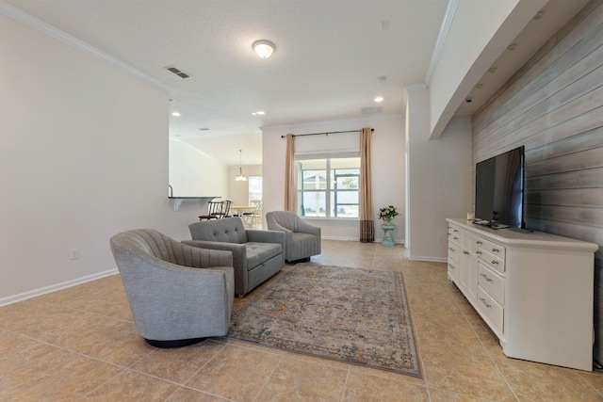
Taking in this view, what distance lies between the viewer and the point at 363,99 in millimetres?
4859

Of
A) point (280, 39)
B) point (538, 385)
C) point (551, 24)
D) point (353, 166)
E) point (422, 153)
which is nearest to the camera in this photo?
point (538, 385)

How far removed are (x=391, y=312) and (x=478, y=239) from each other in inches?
40.5

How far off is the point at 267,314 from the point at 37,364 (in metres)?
1.56

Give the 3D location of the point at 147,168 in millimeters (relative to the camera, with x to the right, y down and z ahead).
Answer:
(-2476, -515, 4023)

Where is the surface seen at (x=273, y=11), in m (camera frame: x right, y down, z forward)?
(-0.29, -1.95, 2.58)

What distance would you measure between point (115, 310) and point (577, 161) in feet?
13.3

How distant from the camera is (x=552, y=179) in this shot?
206 cm

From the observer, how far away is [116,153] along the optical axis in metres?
3.56

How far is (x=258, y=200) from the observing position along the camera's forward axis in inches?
420

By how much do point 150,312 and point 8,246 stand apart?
2.14 metres

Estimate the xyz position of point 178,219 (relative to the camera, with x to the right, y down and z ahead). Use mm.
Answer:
(-2274, 348, 4629)

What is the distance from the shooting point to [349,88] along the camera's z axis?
4.37 metres

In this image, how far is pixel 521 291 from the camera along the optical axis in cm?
168

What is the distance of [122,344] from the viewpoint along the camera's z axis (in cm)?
187

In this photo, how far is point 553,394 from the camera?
1378 millimetres

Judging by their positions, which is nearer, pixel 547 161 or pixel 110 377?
pixel 110 377

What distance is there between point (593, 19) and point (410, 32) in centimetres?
160

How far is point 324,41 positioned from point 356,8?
24.0 inches

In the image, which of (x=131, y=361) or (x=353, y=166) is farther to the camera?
(x=353, y=166)

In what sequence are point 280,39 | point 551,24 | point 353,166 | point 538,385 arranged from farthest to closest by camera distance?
point 353,166
point 280,39
point 551,24
point 538,385

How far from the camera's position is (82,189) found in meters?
3.18
